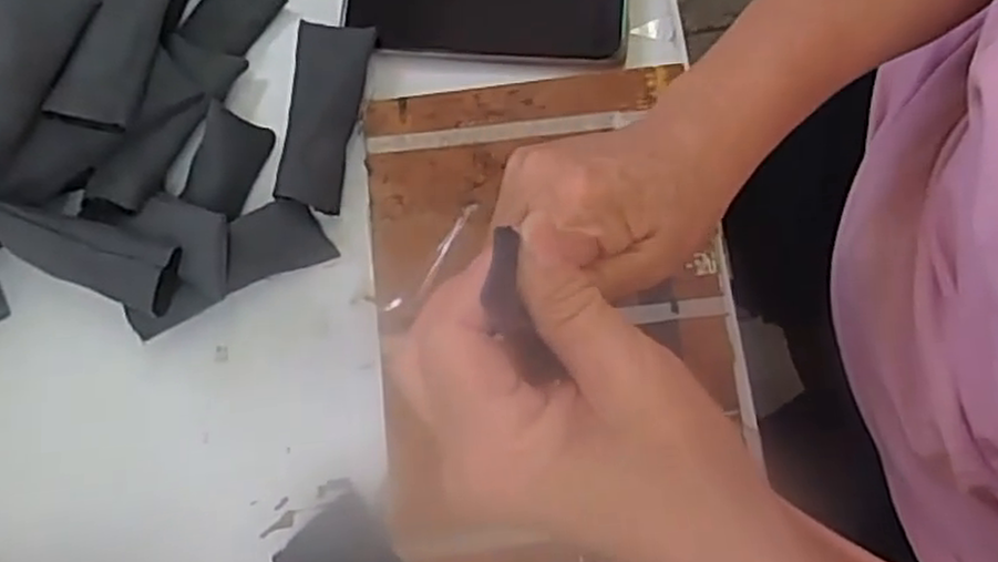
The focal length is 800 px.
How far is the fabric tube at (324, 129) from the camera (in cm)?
43.5
